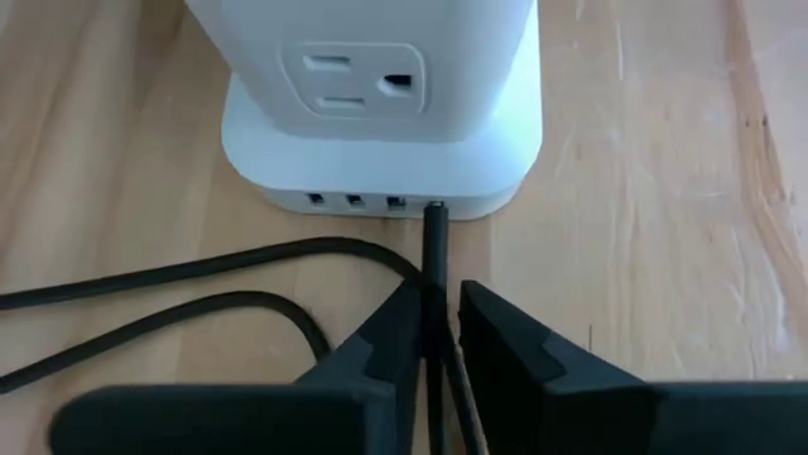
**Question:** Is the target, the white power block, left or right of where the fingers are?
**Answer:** left

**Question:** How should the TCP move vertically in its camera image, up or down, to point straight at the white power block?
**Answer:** up

